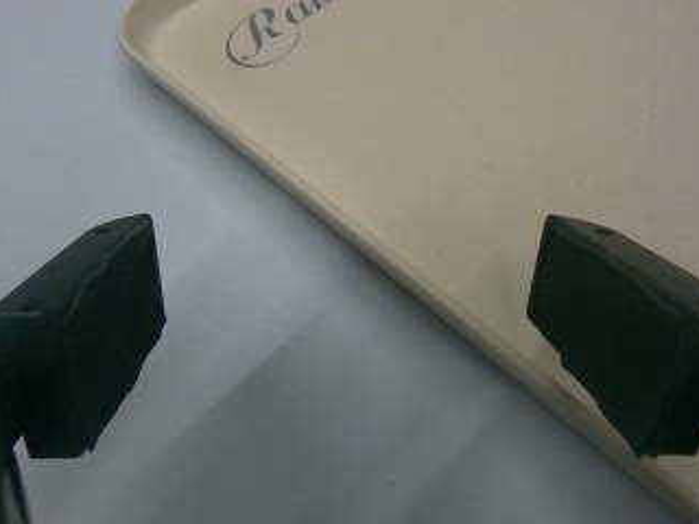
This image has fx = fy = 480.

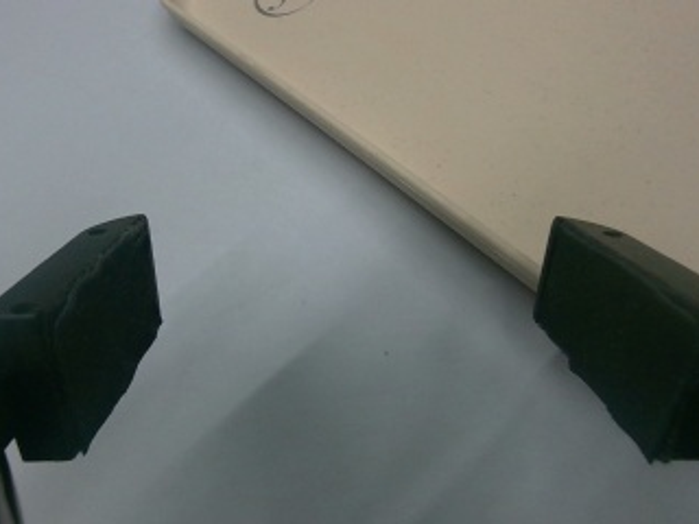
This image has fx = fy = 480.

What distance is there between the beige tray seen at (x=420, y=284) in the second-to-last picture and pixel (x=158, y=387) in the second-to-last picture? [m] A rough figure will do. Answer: 0.07
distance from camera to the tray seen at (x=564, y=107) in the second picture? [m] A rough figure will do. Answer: 0.15
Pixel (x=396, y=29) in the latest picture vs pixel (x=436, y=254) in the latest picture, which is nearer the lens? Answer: pixel (x=436, y=254) in the latest picture
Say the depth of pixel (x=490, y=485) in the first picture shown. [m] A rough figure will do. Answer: 0.10
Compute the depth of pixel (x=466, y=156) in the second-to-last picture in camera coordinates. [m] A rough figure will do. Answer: 0.15
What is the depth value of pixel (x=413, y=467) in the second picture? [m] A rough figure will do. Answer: 0.11
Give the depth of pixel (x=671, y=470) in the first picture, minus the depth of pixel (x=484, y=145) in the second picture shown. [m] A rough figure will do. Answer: -0.05
